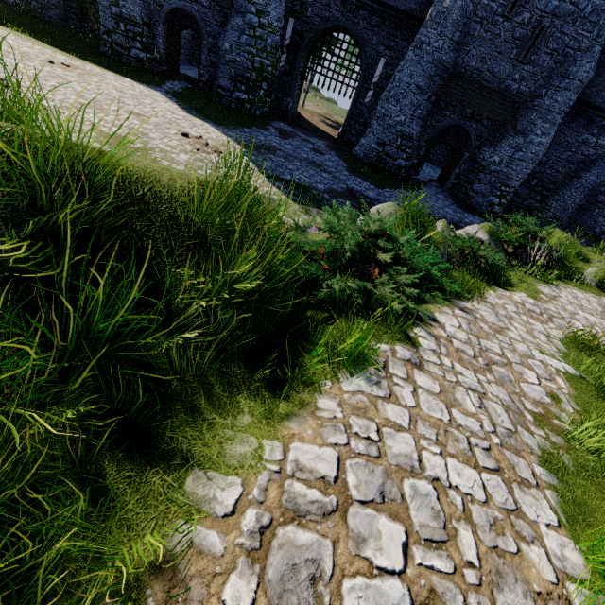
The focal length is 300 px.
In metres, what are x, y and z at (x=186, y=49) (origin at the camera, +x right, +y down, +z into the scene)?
(-10.21, -22.30, 26.67)

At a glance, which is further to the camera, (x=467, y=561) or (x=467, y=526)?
(x=467, y=526)

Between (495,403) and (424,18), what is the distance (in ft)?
86.8

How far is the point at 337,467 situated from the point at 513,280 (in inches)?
314

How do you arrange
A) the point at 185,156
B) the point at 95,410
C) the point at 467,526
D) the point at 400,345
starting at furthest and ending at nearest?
the point at 185,156, the point at 400,345, the point at 467,526, the point at 95,410

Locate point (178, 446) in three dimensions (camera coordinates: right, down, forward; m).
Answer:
(-0.85, 0.98, 2.06)

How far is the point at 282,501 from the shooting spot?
1.87 m

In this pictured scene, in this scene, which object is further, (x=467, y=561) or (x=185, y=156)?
(x=185, y=156)

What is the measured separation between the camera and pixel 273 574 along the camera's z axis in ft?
5.25

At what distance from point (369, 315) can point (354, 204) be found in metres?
12.2

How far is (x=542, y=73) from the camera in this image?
18656 mm

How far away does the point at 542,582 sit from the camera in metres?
2.08

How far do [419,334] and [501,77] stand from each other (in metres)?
23.6

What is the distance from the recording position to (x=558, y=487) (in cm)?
297

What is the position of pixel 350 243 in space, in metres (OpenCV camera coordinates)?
(0.68, -0.84, 4.30)

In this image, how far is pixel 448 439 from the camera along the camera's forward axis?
2.79 m

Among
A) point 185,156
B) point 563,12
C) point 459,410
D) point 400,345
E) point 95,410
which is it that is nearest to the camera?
point 95,410

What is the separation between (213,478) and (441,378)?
2.69 m

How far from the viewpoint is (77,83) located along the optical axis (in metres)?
14.3

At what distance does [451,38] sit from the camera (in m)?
18.1

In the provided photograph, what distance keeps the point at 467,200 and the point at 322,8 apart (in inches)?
665

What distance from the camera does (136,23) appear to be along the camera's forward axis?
19906 mm
